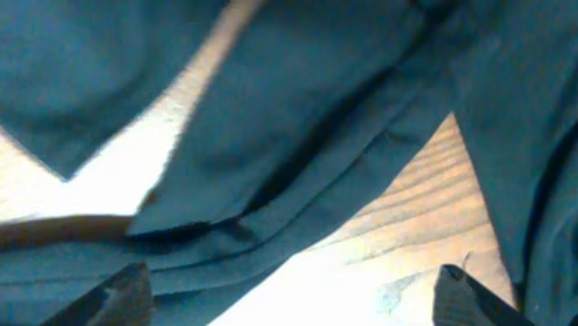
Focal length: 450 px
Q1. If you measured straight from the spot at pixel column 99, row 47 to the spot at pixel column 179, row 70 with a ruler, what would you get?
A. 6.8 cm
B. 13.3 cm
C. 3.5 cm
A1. C. 3.5 cm

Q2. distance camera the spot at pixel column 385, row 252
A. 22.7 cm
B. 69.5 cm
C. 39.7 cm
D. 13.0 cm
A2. A. 22.7 cm

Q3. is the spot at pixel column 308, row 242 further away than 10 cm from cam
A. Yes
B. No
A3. A. Yes

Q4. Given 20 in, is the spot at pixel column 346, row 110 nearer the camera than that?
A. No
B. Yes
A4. B. Yes

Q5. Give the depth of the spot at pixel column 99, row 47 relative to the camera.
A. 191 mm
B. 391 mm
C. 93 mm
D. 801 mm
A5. A. 191 mm

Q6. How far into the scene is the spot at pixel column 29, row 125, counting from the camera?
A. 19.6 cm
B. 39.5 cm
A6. A. 19.6 cm

